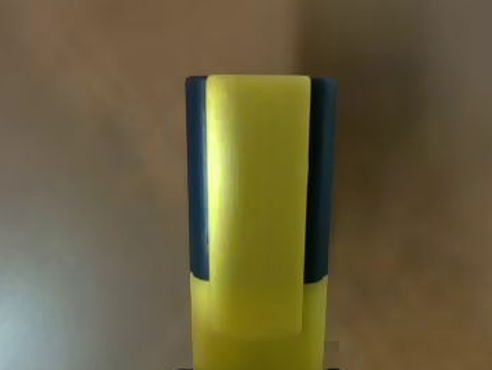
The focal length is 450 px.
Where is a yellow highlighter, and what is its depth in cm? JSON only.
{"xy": [261, 118], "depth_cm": 6.9}
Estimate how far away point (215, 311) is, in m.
0.078
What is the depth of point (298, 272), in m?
0.076
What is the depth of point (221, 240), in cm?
7.5
